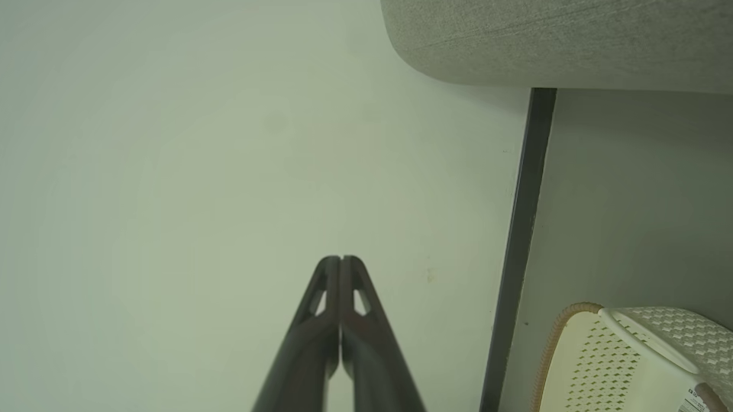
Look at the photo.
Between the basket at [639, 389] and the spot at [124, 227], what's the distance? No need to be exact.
81 centimeters

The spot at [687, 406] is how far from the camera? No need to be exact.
44 centimeters

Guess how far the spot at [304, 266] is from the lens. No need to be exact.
67 centimeters

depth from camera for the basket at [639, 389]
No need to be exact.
50 centimeters

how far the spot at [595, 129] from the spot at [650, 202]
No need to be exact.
14 centimeters

